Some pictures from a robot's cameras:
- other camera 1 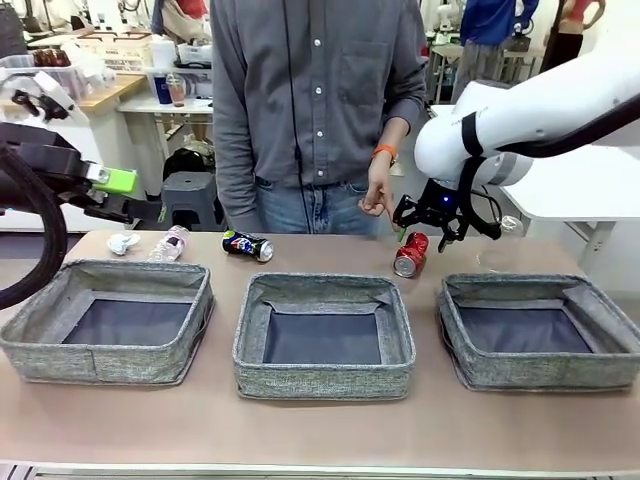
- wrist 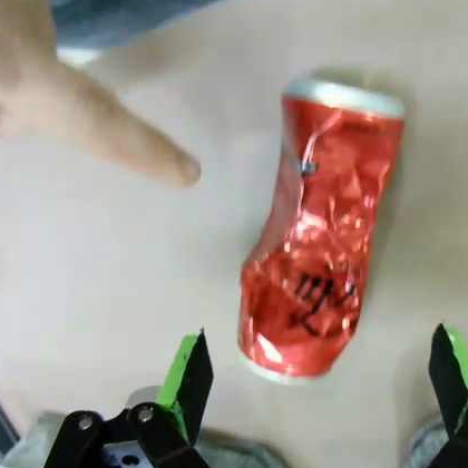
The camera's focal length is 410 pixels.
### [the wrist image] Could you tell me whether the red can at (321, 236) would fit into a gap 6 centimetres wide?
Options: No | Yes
Yes

